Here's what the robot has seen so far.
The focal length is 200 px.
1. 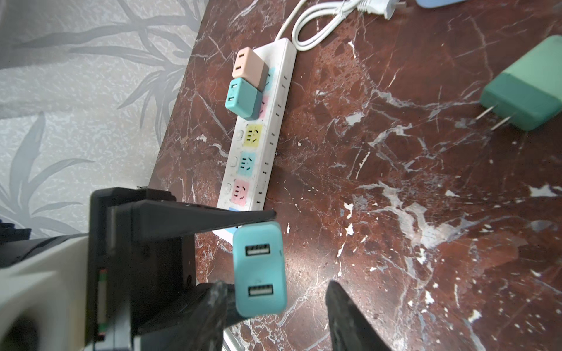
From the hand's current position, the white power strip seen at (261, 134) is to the left.
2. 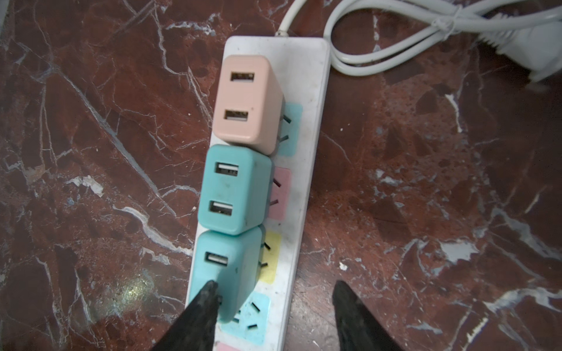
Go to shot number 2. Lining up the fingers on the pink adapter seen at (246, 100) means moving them 0.01 meters to the left and 0.08 meters up.
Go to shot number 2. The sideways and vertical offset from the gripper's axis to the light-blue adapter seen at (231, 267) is 0.02 meters to the left and 0.01 meters up.
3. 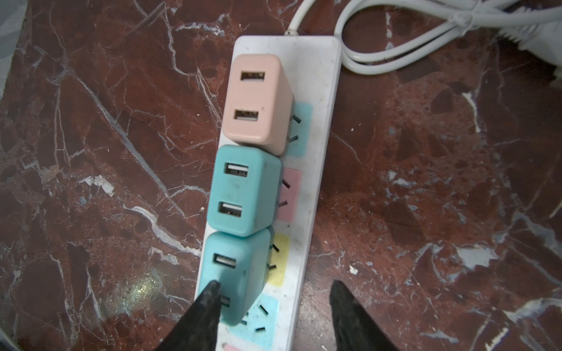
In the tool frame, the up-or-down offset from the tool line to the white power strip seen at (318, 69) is 0.09 meters up.
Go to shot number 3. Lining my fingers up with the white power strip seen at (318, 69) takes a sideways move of 0.03 meters to the right.
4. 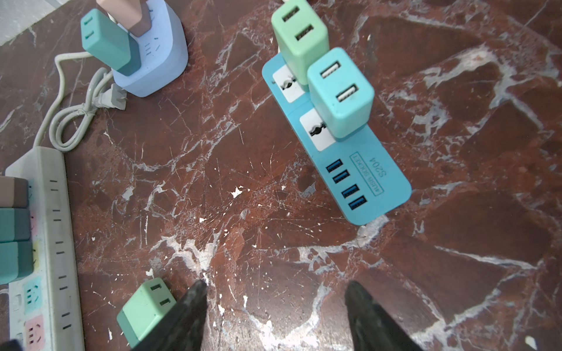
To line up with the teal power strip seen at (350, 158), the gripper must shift right.
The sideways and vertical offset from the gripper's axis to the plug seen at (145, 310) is 0.12 meters to the left and 0.11 meters down.
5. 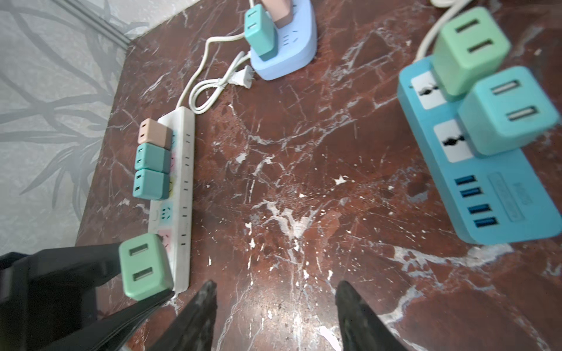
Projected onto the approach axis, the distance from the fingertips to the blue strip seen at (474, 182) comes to 0.07 meters.
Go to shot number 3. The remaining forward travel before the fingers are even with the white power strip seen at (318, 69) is 0.09 meters.
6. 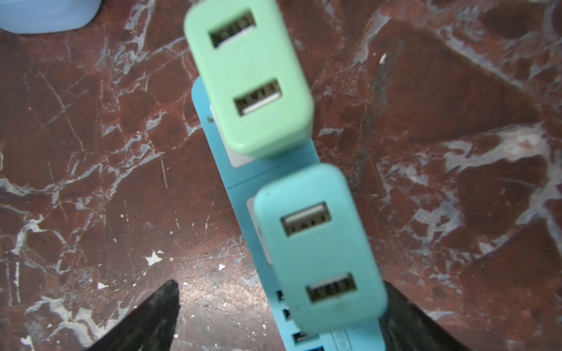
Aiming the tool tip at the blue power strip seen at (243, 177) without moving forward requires 0.01 meters to the left and 0.04 meters up.
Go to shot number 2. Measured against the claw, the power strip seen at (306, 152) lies right.
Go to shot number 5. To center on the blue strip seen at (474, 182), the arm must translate right.
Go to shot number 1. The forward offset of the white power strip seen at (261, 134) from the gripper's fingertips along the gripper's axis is 0.23 meters.
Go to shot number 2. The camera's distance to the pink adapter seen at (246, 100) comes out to 0.10 meters.
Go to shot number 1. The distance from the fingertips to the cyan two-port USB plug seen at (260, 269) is 0.01 meters.
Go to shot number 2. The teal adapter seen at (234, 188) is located 0.05 meters from the end effector's fingertips.
